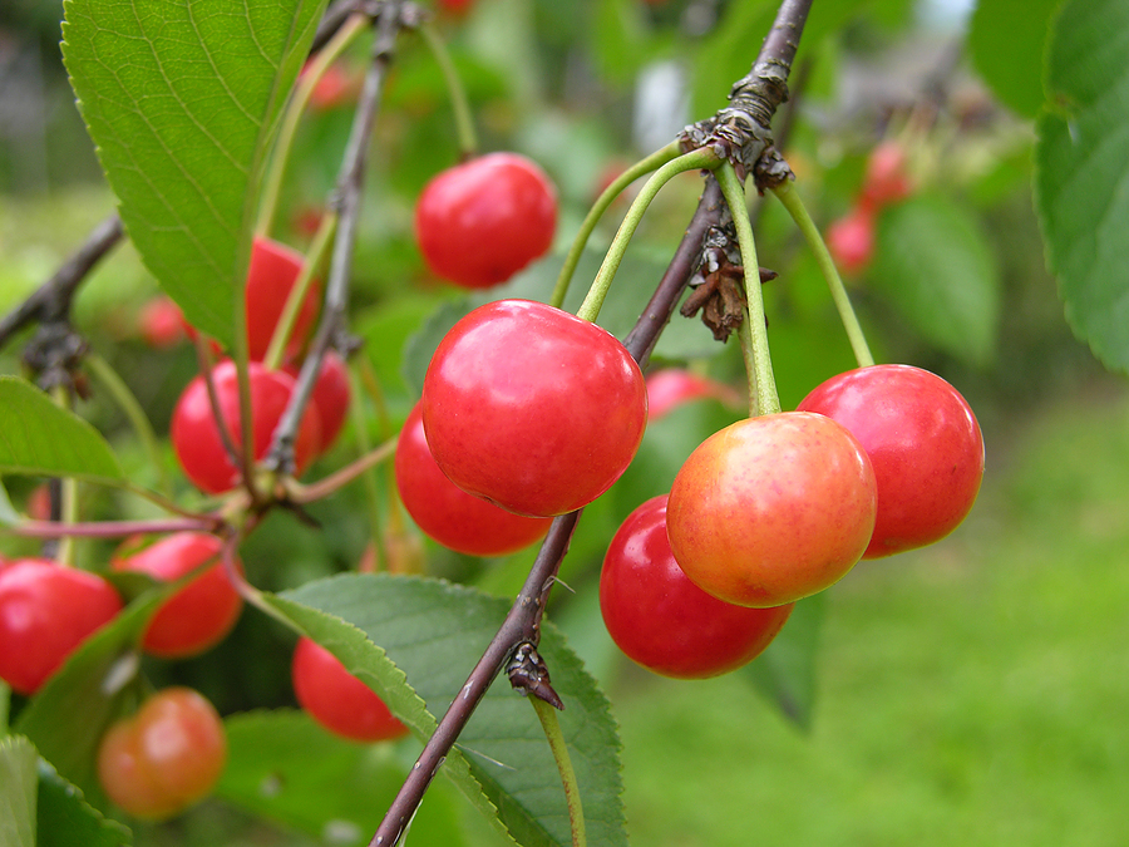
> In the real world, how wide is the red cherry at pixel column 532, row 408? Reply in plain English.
Close to 2.0cm.
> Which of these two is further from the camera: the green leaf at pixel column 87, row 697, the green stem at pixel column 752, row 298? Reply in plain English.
The green leaf is the farther one.
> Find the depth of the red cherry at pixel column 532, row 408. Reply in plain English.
12.2cm.
